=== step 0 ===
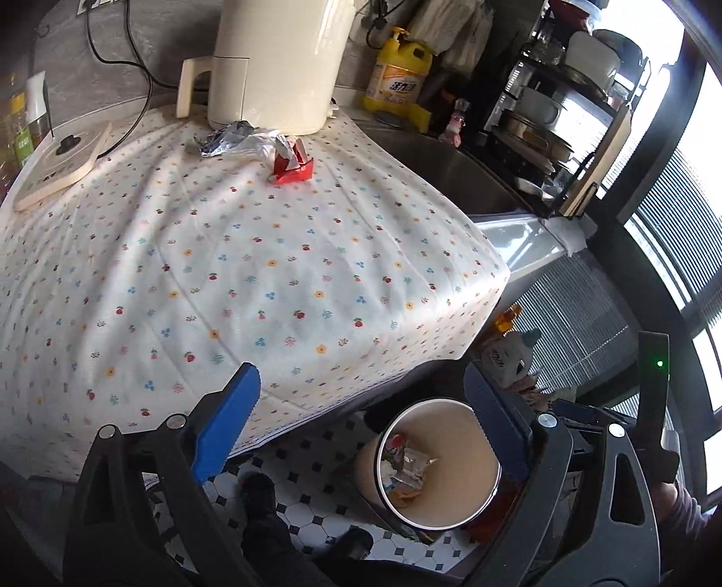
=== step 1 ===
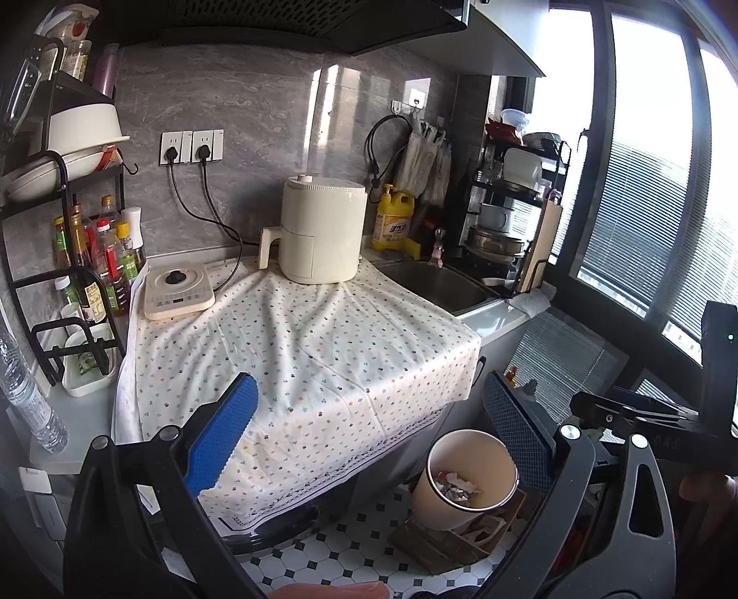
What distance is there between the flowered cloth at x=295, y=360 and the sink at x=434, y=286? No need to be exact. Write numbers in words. sixty-eight centimetres
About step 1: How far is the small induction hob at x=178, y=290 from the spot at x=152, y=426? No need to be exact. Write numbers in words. thirty-six centimetres
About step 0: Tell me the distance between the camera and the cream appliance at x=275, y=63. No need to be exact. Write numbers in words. twenty-eight centimetres
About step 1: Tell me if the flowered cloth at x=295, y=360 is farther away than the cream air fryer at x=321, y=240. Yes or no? no
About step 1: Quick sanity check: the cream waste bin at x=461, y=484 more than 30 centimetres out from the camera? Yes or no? yes
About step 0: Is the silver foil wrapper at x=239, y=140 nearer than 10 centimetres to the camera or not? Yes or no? no
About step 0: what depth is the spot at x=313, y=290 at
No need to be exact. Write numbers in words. twenty-three centimetres
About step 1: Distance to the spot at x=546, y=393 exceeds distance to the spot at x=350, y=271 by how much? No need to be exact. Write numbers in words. twenty-one centimetres
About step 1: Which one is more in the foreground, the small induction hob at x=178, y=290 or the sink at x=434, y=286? the small induction hob
